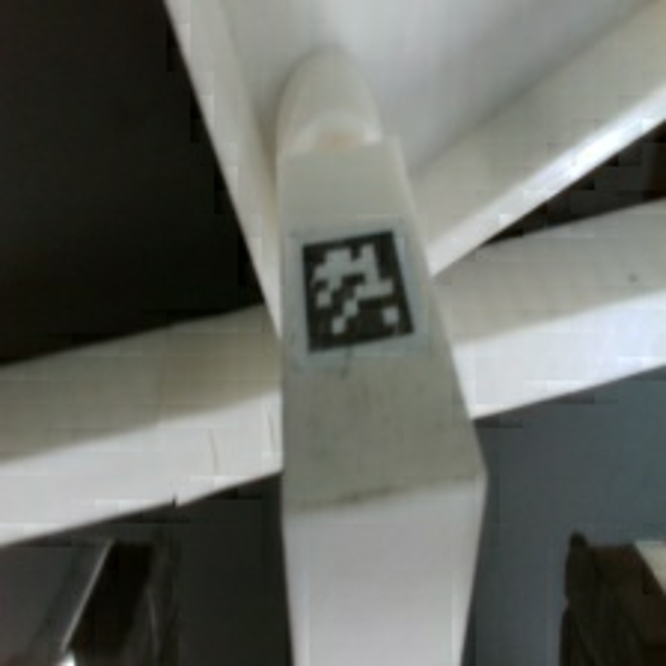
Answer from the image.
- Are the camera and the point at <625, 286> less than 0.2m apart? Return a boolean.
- True
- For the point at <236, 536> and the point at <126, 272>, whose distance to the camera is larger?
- The point at <236, 536>.
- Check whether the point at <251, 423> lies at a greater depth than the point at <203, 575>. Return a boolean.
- False
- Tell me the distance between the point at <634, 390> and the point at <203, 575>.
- About 0.209m.
